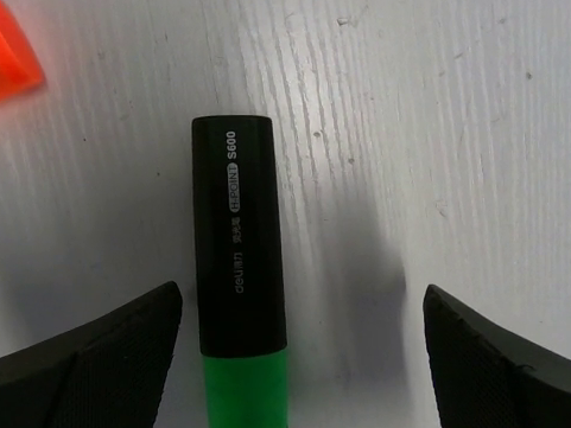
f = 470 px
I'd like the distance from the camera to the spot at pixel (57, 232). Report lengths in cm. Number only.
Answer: 14.8
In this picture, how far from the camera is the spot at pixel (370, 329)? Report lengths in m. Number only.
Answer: 0.161
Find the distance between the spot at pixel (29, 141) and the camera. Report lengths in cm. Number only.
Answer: 14.4
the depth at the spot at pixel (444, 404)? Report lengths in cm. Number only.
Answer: 12.0
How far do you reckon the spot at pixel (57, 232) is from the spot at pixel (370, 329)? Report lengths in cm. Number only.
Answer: 10.7
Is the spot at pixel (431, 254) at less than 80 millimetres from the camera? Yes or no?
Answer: No
